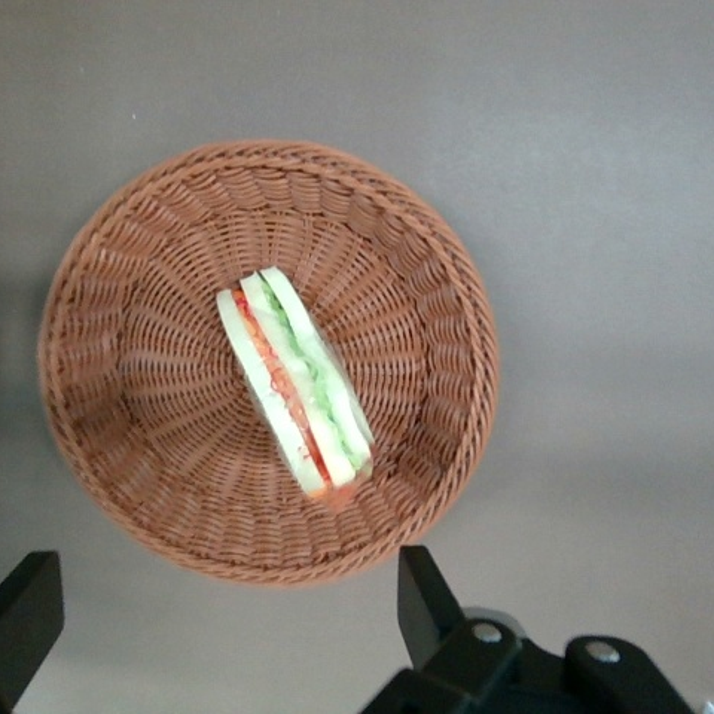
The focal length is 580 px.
Q1. Where is the sandwich at (295, 383) left-right relative to the gripper fingers, and how far?
A1. right 0.6 centimeters

Q2. Does the hand's line of travel pass the rough woven wicker basket at (173, 372) at a distance of 4 centimeters or less?
(A) No
(B) Yes
A2. A

Q3. Please estimate how far the rough woven wicker basket at (173, 372) lies ahead of the gripper tips along its pointing axis.
(A) 24.7 centimeters
(B) 12.3 centimeters
(C) 49.3 centimeters
(D) 98.7 centimeters
A3. A

Q4. Forward distance along the gripper's axis, fingertips to the sandwich at (295, 383)?
(A) 26.0 centimeters
(B) 16.4 centimeters
(C) 10.4 centimeters
(D) 6.5 centimeters
A4. B

Q5. What's the tool-frame vertical offset between the gripper's line and the sandwich at (295, 383)?
A5. up 1.5 centimeters

